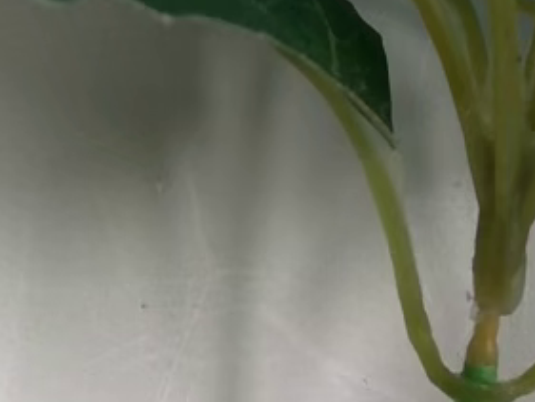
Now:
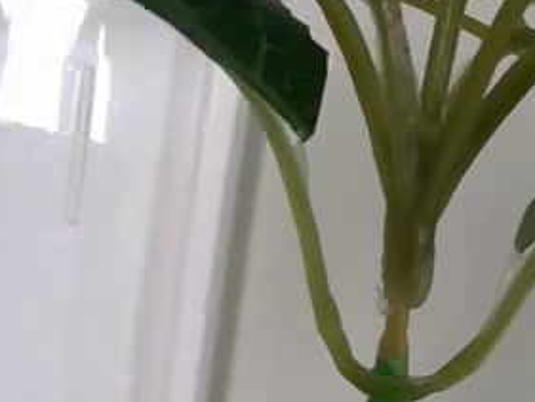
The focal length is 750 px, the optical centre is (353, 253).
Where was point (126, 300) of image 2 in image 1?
out of view
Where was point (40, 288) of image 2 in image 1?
out of view
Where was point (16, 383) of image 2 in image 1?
out of view
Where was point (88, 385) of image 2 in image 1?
out of view
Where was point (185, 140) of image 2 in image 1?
out of view
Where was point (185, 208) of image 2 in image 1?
out of view
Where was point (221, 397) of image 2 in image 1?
out of view
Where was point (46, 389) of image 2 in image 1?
out of view
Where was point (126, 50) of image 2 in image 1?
out of view
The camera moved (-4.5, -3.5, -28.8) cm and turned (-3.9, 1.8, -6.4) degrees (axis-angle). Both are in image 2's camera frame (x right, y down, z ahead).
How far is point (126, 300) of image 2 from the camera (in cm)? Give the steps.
In image 1: out of view, so can't triangulate
Depth ~ 36.8 cm
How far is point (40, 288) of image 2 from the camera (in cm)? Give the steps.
In image 1: out of view, so can't triangulate
Depth ~ 36.2 cm
